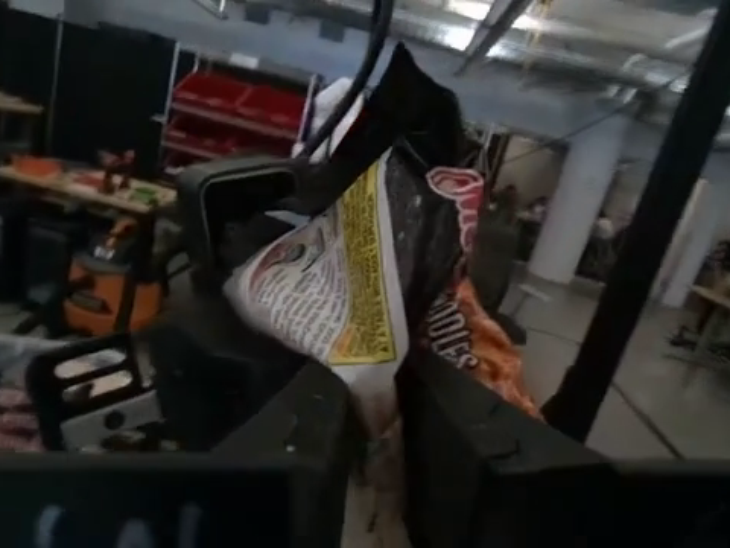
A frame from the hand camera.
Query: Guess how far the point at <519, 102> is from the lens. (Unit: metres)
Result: 4.98 m
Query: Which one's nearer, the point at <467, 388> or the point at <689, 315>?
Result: The point at <467, 388>
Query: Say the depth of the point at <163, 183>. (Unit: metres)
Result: 3.27 m
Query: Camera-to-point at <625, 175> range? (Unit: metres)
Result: 5.07 m
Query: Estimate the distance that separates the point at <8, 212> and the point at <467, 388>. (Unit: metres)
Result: 3.23 m
